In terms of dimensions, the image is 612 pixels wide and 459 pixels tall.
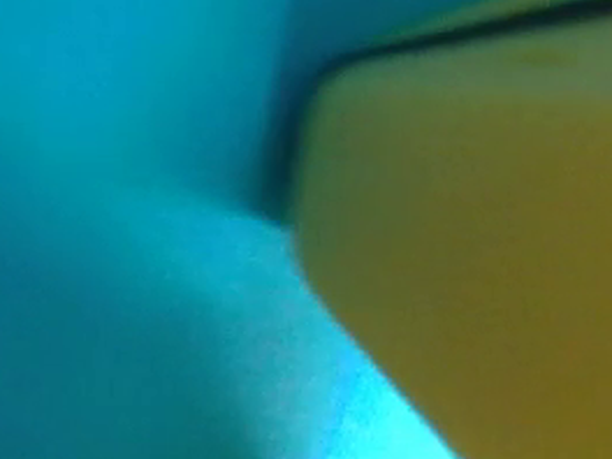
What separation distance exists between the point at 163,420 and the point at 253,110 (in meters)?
0.025

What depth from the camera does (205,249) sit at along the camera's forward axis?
6.5cm

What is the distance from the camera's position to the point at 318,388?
0.081 meters

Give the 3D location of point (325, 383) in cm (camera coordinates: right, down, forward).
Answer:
(0.2, 1.4, 8.1)

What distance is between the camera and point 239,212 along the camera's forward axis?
2.61 inches

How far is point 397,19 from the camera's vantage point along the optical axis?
6.9 cm

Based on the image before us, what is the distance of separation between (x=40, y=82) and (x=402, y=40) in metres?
0.027

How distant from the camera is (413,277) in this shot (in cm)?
5.6

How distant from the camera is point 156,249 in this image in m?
0.062

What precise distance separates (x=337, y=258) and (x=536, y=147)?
1.7 cm

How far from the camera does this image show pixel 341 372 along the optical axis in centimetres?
8.2

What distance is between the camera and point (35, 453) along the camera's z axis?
62 mm

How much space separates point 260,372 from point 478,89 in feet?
0.111

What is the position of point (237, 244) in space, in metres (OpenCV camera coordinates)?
(-0.005, 0.001, 0.067)

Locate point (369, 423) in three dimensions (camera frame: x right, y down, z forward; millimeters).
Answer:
(6, 19, 89)

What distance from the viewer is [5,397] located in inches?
2.32

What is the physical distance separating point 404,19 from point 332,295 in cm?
2.3

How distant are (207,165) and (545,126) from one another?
2.4 cm
